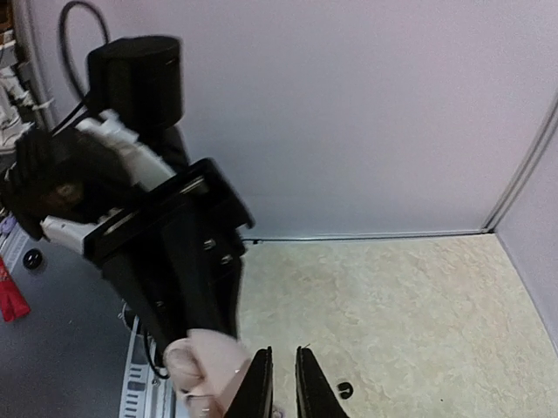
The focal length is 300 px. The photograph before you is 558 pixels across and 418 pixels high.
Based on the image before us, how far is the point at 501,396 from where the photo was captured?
0.351m

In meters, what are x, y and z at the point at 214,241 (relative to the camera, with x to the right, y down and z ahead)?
(-0.037, 0.019, 0.161)

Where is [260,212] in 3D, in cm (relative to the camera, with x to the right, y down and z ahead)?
(-4.1, 1.1, 60.7)

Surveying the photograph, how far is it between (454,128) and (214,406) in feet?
1.913

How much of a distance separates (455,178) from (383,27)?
37.4 centimetres

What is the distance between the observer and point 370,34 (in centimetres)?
37.4

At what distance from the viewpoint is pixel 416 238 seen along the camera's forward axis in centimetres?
62.5

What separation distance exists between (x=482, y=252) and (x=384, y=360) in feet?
1.289

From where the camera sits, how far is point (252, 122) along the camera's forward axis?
0.467 metres

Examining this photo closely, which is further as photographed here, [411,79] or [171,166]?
[411,79]

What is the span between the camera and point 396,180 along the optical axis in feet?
1.873

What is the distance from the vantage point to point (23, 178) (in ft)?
0.256

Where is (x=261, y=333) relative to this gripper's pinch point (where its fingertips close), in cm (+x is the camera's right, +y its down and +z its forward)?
(-3.2, 14.9, 35.5)

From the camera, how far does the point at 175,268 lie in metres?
0.134

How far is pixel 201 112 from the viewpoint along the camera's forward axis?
0.447 meters

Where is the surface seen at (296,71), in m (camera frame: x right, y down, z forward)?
(0.025, -0.203, 0.413)

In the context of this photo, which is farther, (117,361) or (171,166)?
(117,361)

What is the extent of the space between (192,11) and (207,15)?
0.023 metres

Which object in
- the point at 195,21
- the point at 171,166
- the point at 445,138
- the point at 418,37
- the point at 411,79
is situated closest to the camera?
the point at 171,166

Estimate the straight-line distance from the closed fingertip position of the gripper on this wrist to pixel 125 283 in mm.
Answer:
92

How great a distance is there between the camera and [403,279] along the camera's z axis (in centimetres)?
54.1

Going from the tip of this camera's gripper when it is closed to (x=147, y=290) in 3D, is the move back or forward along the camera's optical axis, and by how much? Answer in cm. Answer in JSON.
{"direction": "forward", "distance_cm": 4.5}

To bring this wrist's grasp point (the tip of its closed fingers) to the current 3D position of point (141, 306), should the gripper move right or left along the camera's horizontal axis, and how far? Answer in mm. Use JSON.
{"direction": "left", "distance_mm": 70}

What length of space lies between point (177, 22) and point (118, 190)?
0.347 meters

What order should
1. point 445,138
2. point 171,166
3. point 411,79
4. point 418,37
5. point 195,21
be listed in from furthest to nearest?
1. point 445,138
2. point 411,79
3. point 418,37
4. point 195,21
5. point 171,166

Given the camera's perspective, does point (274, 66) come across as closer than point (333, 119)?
Yes

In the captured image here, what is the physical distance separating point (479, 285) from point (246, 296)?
492 mm
